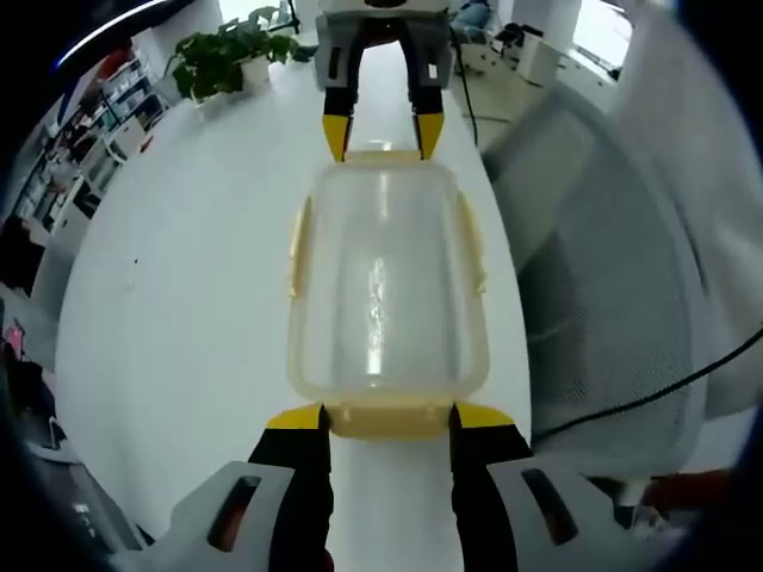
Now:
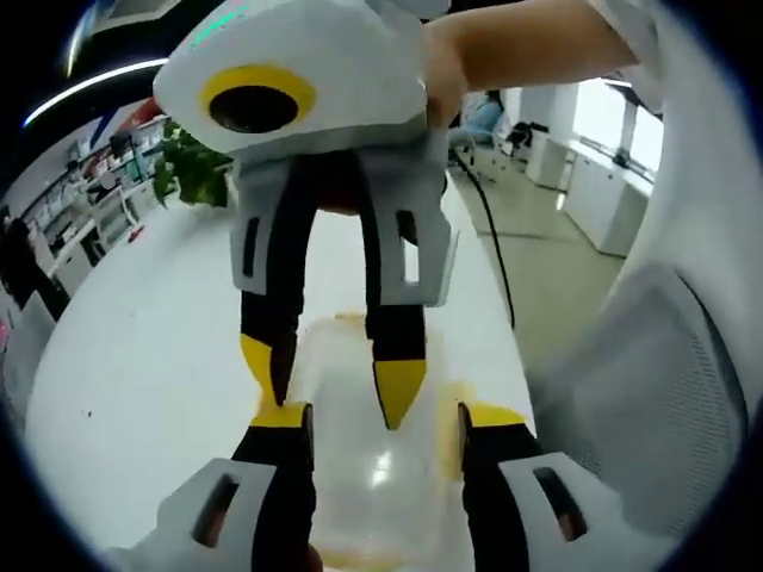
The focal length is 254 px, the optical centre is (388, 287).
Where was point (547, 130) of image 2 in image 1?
[542, 34]
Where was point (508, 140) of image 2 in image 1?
[498, 38]
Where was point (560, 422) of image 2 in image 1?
[506, 178]
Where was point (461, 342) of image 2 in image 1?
hidden
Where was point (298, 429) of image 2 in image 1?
on the gripper
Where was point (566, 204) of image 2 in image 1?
hidden
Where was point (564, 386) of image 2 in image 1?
[504, 156]
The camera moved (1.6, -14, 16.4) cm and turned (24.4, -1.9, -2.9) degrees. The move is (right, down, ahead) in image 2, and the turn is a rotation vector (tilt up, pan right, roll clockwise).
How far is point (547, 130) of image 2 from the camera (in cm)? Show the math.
Match in image 1: (542, 34)
Lens distortion: too large to triangulate
Depth by eye ≈ 255.5 cm
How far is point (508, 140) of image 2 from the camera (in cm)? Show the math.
Match in image 1: (498, 38)
Lens distortion: too large to triangulate
Depth by eye ≈ 303.8 cm
